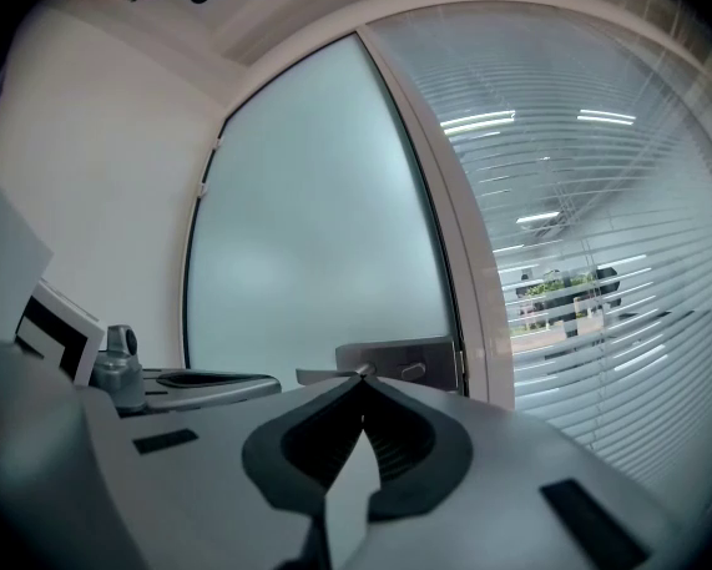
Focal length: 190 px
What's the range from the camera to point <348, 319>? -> About 305 millimetres from the camera.
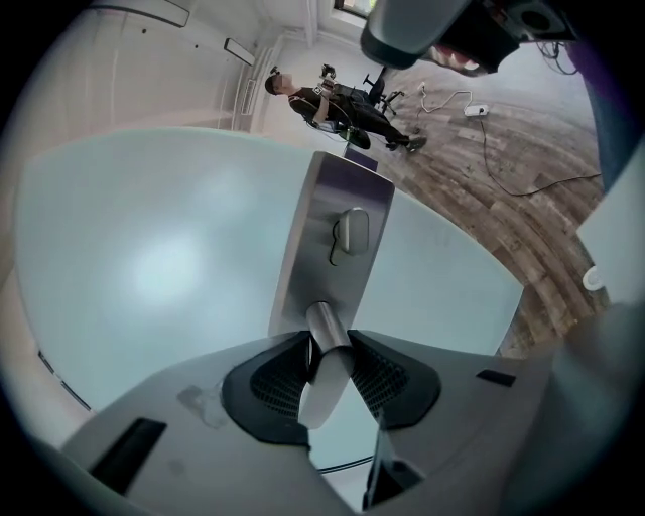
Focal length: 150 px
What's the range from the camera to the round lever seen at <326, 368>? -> About 78 millimetres from the camera.
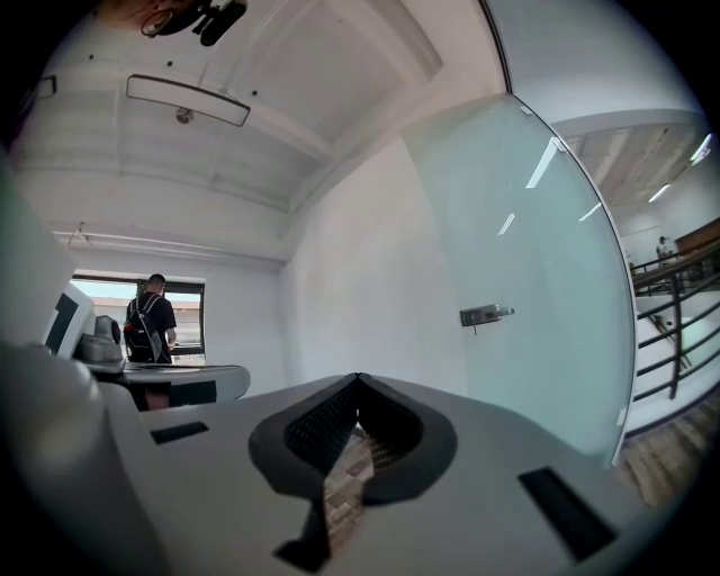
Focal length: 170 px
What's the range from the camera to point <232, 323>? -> About 1841 millimetres from the camera.
